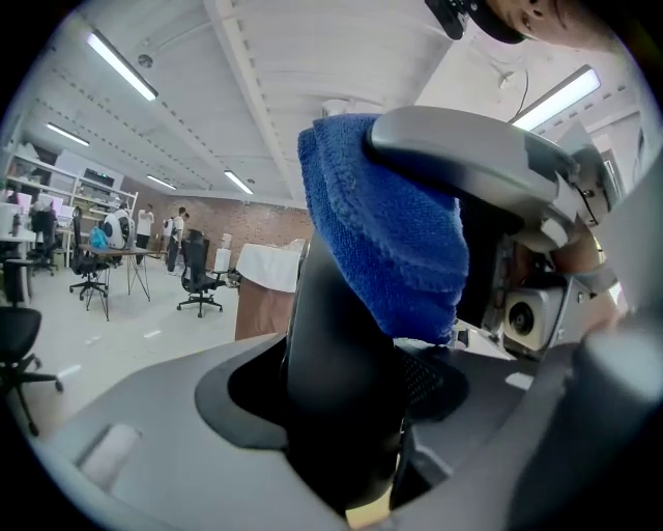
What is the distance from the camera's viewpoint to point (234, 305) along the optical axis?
2.358 metres

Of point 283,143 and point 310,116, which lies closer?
point 310,116

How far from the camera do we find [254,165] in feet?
9.636

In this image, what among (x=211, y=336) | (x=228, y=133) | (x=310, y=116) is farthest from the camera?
(x=228, y=133)

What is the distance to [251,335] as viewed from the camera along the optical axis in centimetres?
84.0

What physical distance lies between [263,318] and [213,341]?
1.055 meters

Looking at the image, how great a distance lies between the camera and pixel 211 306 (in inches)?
80.04

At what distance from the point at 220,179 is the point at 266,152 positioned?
219.2 centimetres

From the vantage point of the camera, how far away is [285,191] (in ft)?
13.514

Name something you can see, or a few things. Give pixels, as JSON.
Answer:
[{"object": "blue cloth", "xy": [384, 223]}, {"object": "black phone handset", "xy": [338, 352]}]

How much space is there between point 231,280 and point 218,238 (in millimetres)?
1692

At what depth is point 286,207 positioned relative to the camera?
168.31 inches

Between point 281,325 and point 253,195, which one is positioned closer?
point 281,325

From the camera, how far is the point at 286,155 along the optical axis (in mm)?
2549

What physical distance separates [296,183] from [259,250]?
133.55 inches

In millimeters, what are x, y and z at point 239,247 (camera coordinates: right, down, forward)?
(-2707, -388, 4071)

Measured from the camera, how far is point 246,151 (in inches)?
96.81

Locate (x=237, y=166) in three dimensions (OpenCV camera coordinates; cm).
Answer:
(-224.9, -219.7, 297.7)
